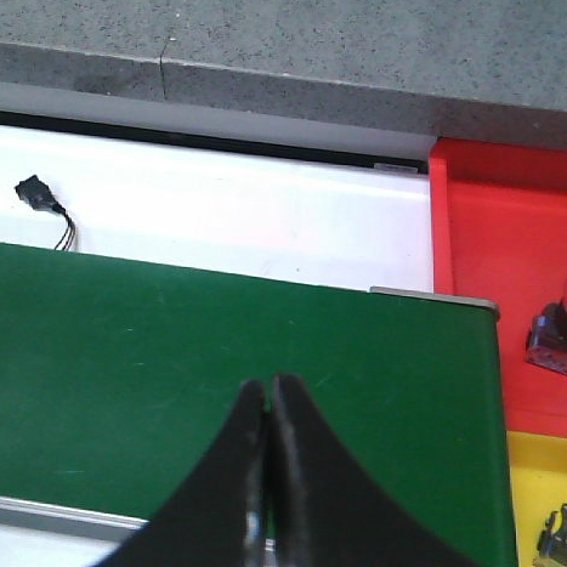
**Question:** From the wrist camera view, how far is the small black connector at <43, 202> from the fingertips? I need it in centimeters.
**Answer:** 41.0 centimetres

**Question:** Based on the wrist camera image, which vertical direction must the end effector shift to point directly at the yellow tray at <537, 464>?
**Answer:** down

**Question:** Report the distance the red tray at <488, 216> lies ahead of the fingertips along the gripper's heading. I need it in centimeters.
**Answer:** 36.8 centimetres

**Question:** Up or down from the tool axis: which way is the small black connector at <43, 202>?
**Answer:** down

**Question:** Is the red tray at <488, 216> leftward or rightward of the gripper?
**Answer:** right

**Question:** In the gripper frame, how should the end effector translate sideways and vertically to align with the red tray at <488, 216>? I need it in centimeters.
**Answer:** right: 18.0 centimetres, down: 6.5 centimetres

